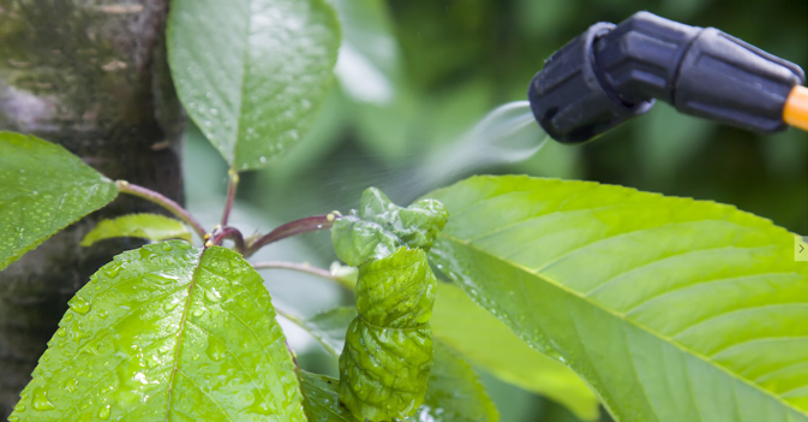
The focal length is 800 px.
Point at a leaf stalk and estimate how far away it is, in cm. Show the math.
Pixel: (162, 203)
Edge pixels: (115, 180), (205, 232)
Apparent span = √((205 - 115)² + (232 - 180)²) = 104 px
Physical span ≈ 2.9 cm
Depth = focal length · physical span / apparent span = 800 · 2.9 / 104 = 22.3 cm
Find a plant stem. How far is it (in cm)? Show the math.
Pixel: (303, 271)
Edge pixels: (253, 262), (352, 284)
Apparent span = √((352 - 253)² + (284 - 262)²) = 101 px
Physical span ≈ 3.1 cm
Depth = focal length · physical span / apparent span = 800 · 3.1 / 101 = 24.6 cm
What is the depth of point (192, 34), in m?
0.25
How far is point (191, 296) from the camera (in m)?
0.17
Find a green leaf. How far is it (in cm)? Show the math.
Pixel: (385, 227)
Edge pixels: (331, 238), (447, 214)
Apparent span = √((447 - 331)² + (238 - 214)²) = 118 px
Physical span ≈ 2.8 cm
Depth = focal length · physical span / apparent span = 800 · 2.8 / 118 = 19.0 cm
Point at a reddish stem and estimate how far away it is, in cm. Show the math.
Pixel: (293, 230)
Edge pixels: (244, 254), (339, 214)
Apparent span = √((339 - 244)² + (254 - 214)²) = 103 px
Physical span ≈ 2.7 cm
Depth = focal length · physical span / apparent span = 800 · 2.7 / 103 = 21.0 cm
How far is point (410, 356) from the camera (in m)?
0.18
